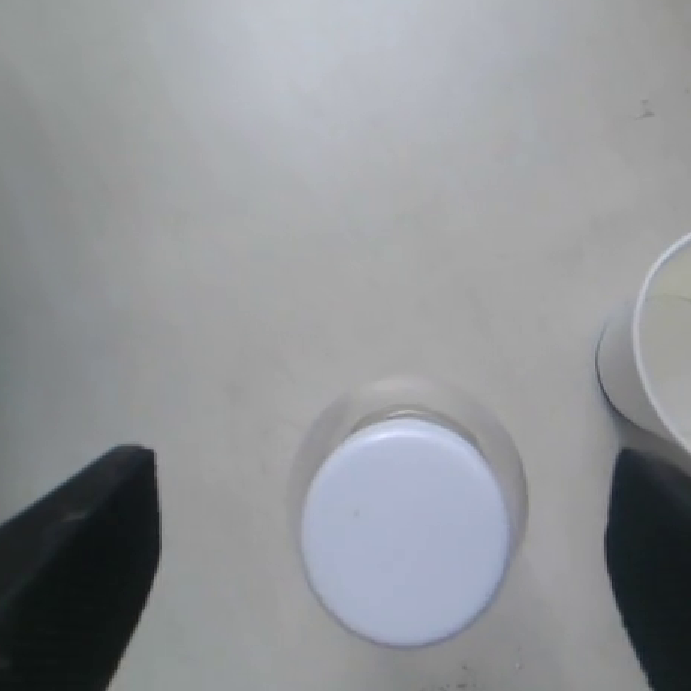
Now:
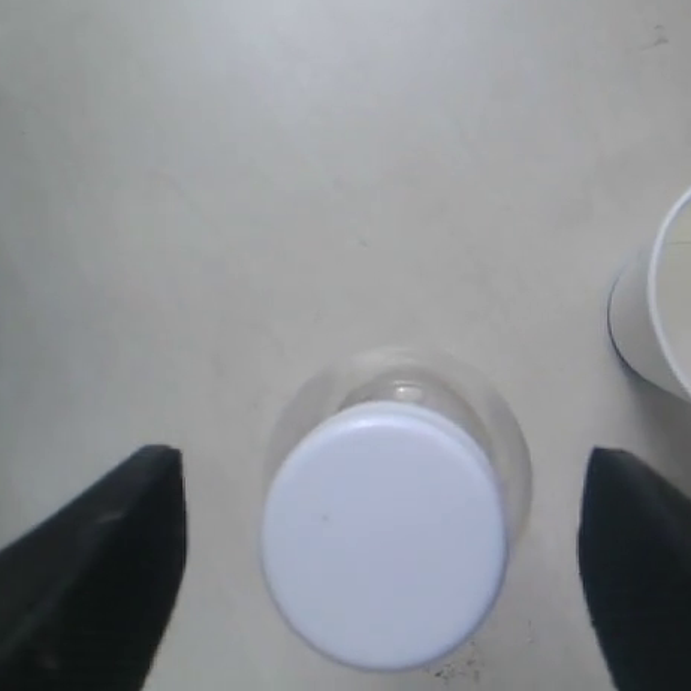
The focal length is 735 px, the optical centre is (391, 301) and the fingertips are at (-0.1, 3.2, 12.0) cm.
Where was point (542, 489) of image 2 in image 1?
[535, 513]
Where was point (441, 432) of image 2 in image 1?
[455, 444]
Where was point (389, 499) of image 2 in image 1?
[409, 499]
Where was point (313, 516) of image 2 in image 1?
[345, 512]
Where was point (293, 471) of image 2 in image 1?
[328, 476]
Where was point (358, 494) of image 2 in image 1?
[382, 495]
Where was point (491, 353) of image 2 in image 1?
[488, 392]
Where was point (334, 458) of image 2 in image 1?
[363, 463]
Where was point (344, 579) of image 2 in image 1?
[371, 567]
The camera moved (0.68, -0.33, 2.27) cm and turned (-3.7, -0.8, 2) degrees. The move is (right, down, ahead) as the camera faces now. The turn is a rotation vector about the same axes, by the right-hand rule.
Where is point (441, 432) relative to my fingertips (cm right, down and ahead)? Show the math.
In image 1: (455, 444)
Lens distortion: small
With the camera's turn undone = (455, 444) rotated by (3.7, 0.8, -2) degrees = (469, 393)
Parallax in y = 393 - 432 = -39 px
Pixels from centre = 393 - 301 = 92 px
Depth = (focal length × move down - pixels from centre × move ahead) / parallax = (735 × (-0.33) - 92 × 2.27) / (-39) = (-242.55 - 208.84) / (-39) = -451.39 / (-39) = 11.6 cm
Right of the camera = (x - centre x) × depth / focal length = (441 - 391) × 11.6 / 735 = 0.8 cm
Down from the camera = (y - centre y) × depth / focal length = (432 - 301) × 11.6 / 735 = 2.1 cm
From the fingertips = (right, down, depth) - fingertips = (0.8, 2.1, 11.6) - (-0.1, 3.2, 12.0) = (0.9, -1.1, -0.4) cm
Is that point where the fingertips would close? maybe
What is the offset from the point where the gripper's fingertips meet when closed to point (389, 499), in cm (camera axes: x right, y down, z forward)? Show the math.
In image 1: (409, 499)
Lens distortion: small
With the camera's turn undone = (409, 499) rotated by (3.7, 0.8, -2) degrees = (425, 448)
Parallax in y = 448 - 499 = -51 px
Pixels from centre = 448 - 301 = 147 px
Depth = (focal length × move down - pixels from centre × move ahead) / parallax = (735 × (-0.33) - 147 × 2.27) / (-51) = (-242.55 - 333.69) / (-51) = -576.24 / (-51) = 11.3 cm
Right of the camera = (x - centre x) × depth / focal length = (389 - 391) × 11.3 / 735 = 0.0 cm
Down from the camera = (y - centre y) × depth / focal length = (499 - 301) × 11.3 / 735 = 3.0 cm
From the fingertips = (right, down, depth) - fingertips = (0.0, 3.0, 11.3) - (-0.1, 3.2, 12.0) = (0.1, -0.2, -0.7) cm
Is that point where the fingertips would close? yes
